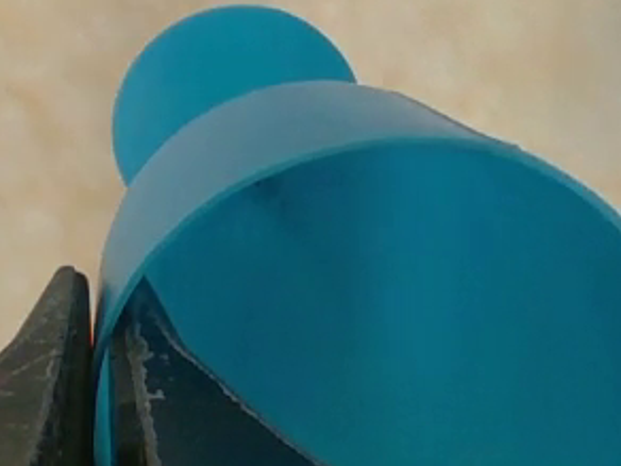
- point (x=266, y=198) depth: 175 mm.
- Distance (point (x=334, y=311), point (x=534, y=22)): 322 mm.
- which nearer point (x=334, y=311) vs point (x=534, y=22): Point (x=334, y=311).
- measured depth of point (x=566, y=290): 154 mm.
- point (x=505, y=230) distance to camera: 160 mm.
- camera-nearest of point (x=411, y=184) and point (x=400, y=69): Point (x=411, y=184).
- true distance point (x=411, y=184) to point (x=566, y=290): 31 mm.
